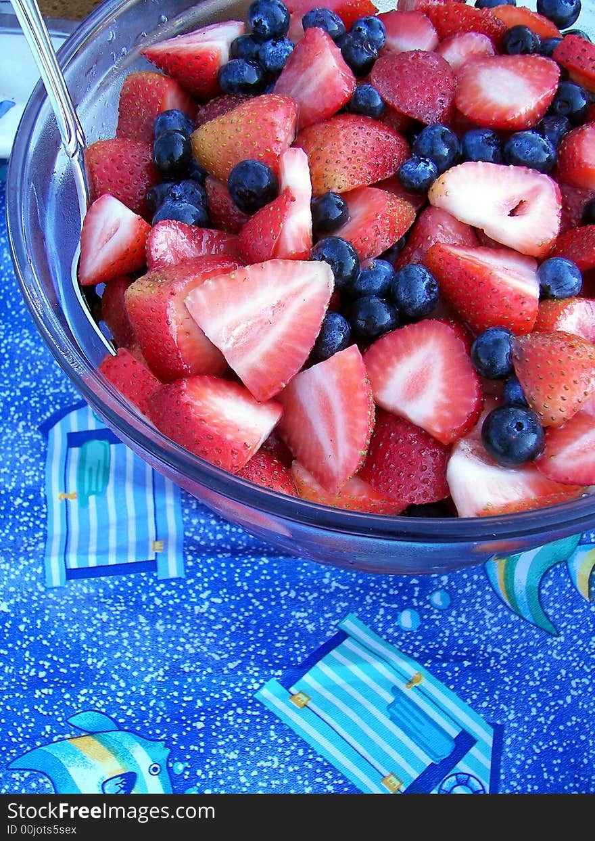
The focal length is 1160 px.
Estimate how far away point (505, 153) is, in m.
0.306
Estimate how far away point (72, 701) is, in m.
0.296
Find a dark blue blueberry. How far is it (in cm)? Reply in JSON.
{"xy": [512, 436], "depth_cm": 26.6}
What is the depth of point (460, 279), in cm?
28.7
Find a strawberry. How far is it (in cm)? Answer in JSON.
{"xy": [265, 319], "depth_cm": 27.9}
